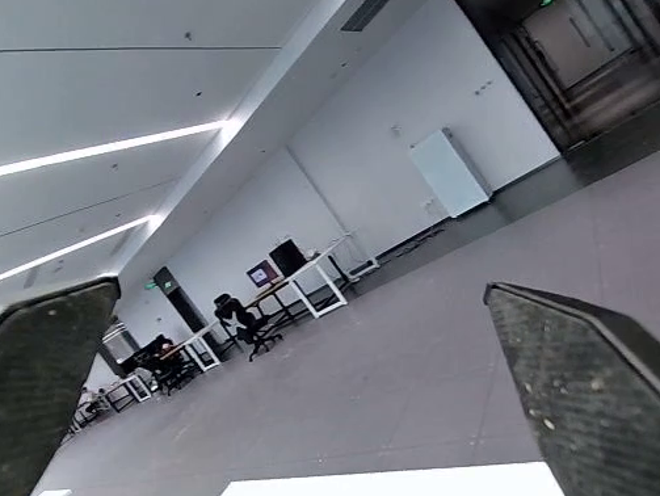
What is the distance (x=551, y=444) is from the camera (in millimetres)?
76

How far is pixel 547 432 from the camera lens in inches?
3.03

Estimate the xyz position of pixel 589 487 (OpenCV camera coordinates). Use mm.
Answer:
(42, 38, 65)

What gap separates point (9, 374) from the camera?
0.06 metres

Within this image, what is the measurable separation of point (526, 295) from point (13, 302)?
3.71 inches

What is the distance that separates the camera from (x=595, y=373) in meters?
0.07

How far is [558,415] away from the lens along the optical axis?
0.242ft

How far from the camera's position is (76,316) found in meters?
0.08

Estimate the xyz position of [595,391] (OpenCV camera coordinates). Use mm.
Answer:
(41, 23, 65)

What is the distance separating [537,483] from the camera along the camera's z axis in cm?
40.3

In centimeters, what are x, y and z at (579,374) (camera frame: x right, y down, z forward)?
(4.1, 2.1, 6.8)

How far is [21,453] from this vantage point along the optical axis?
0.202ft

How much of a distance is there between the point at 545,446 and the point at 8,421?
94 mm

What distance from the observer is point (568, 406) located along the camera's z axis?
71 mm
